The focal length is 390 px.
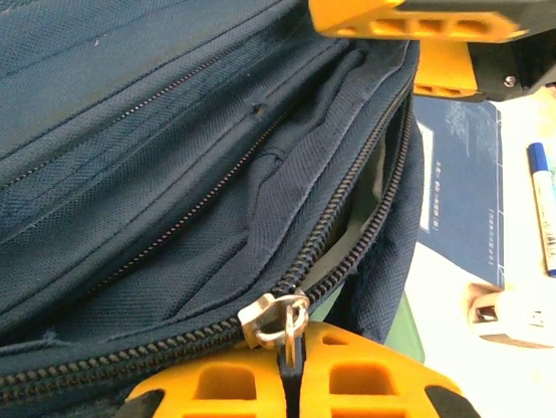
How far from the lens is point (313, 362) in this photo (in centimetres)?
7.2

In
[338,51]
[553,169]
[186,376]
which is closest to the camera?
[186,376]

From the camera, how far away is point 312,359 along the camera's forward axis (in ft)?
0.240

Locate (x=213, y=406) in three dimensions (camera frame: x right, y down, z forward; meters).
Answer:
(-0.010, 0.030, 0.061)

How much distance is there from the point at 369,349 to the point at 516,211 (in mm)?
337

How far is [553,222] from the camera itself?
35.2 centimetres

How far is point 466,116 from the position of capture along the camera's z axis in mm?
362

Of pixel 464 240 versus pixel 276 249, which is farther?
pixel 464 240

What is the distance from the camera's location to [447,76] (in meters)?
0.152

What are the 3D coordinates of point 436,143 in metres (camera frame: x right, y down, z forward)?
(0.135, -0.056, 0.330)

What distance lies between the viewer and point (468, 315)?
285 millimetres

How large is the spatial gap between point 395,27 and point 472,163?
0.898ft

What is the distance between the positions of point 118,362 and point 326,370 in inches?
1.41

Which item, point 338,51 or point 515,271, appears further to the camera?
point 515,271

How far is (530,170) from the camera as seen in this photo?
37.9cm

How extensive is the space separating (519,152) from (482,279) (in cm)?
15.9

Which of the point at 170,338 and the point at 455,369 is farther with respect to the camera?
the point at 455,369

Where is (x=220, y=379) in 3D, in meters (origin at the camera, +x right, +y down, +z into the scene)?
(-0.011, 0.031, 0.073)

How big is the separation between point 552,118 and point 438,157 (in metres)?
0.216

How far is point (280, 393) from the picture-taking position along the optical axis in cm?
6.3

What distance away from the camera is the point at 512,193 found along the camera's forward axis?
35.4 cm

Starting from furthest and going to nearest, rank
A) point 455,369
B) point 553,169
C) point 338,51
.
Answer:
point 553,169
point 455,369
point 338,51

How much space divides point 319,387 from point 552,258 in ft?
1.189
